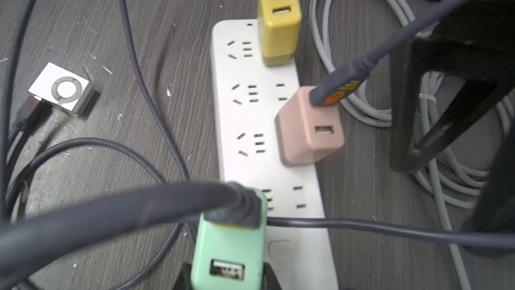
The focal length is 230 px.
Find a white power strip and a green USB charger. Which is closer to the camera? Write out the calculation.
White power strip: at (253, 87), depth: about 19.4 cm
Green USB charger: at (229, 271), depth: about 7.7 cm
Compare the depths: 7.7 < 19.4
Closer: green USB charger
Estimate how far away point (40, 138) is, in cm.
18.4
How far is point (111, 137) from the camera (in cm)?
19.5
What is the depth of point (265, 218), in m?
0.083
